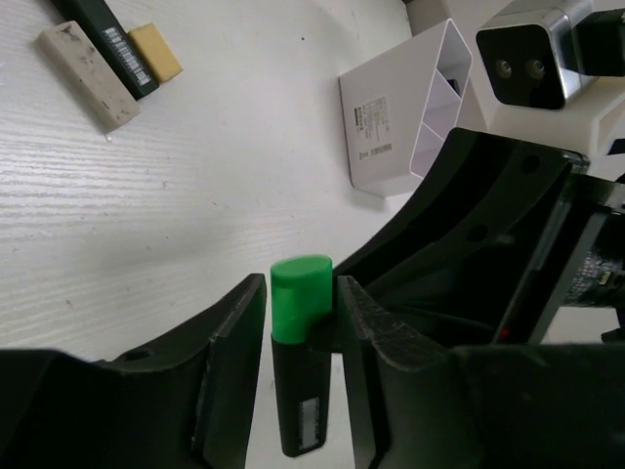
Question: Quick check: fingertips to the grey eraser block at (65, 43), along the approach axis, how far? Tell me briefly.
Answer: About 120 mm.

Question: distance left right from fingers to the grey eraser block? Tell me briefly.
Answer: Close to 122 mm left.

Question: What depth does the camera see the green-capped black marker at (300, 278) at? Tell me briefly.
Answer: It's roughly 145 mm from the lens.

